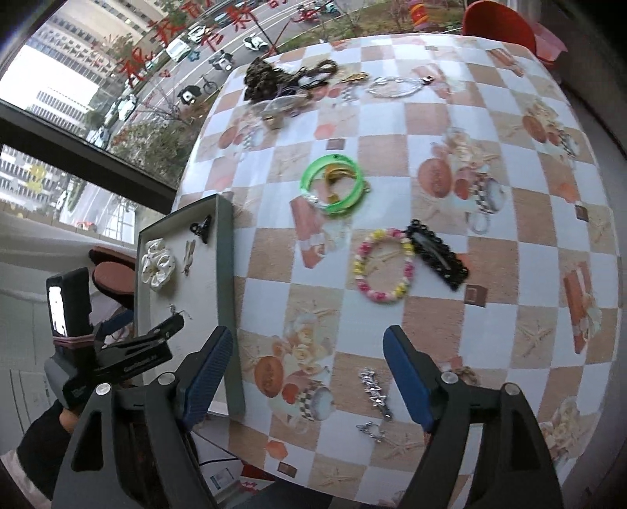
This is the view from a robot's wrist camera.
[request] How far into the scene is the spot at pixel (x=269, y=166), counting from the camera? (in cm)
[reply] approx. 32.8 cm
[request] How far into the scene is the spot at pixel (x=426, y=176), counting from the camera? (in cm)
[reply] approx. 23.9 cm
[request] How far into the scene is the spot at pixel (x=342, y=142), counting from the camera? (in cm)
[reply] approx. 28.9 cm
